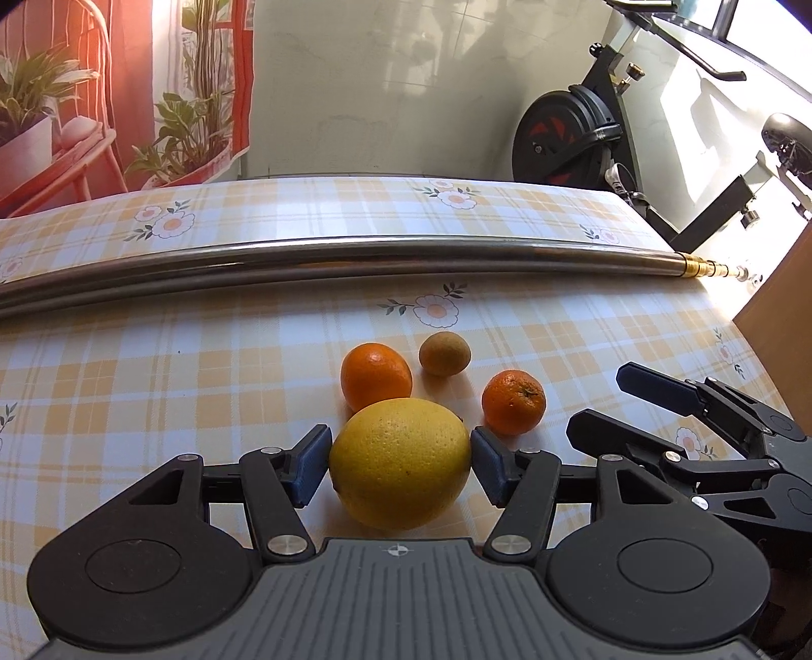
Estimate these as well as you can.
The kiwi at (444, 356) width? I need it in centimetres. around 2.8 centimetres
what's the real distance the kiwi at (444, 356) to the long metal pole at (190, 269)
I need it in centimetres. around 16.5 centimetres
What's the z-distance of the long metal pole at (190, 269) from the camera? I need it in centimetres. around 21.1 centimetres
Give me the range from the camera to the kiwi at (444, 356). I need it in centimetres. around 20.7 centimetres
